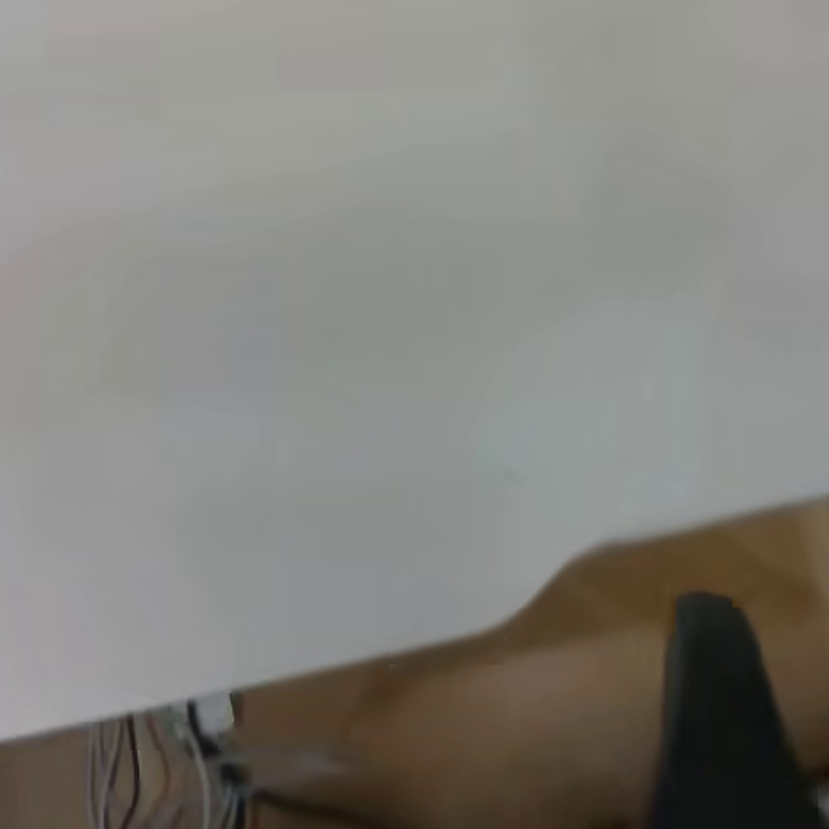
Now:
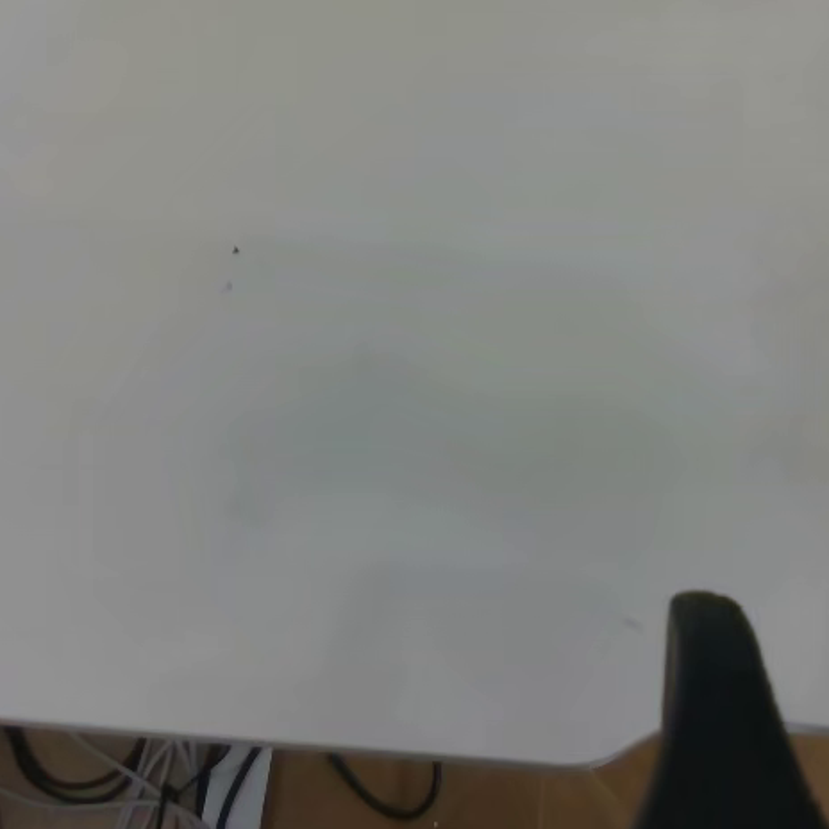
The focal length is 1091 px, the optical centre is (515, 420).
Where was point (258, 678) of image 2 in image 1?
[140, 642]
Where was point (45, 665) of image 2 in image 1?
out of view
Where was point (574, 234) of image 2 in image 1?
[333, 59]
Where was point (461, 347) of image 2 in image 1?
[246, 226]
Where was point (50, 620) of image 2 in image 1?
out of view
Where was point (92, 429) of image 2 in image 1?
out of view
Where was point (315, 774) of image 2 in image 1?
hidden
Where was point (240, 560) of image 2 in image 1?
[80, 528]
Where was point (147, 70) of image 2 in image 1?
out of view
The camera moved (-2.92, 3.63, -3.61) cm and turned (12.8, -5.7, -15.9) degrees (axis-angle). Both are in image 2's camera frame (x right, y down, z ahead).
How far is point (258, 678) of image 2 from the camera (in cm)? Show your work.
Same point in image 1: (140, 642)
Lens distortion: small
Without the rotation = (140, 642) rotated by (-12.8, 5.7, 15.9) degrees = (156, 794)
Shift in y = 794 − 678 = 116 px
Pixels from centre = 794 − 420 = 374 px
Depth = (focal length × move down − pixels from centre × move ahead) ÷ shift = (1091 × 3.63 − 374 × (-3.61)) ÷ 116 = (3960.33 − (-1350.14)) ÷ 116 = 5310.47 ÷ 116 = 45.8 cm
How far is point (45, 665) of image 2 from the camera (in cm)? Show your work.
Same point in image 1: out of view, so can't triangulate
Estimated depth ≈ 45.5 cm
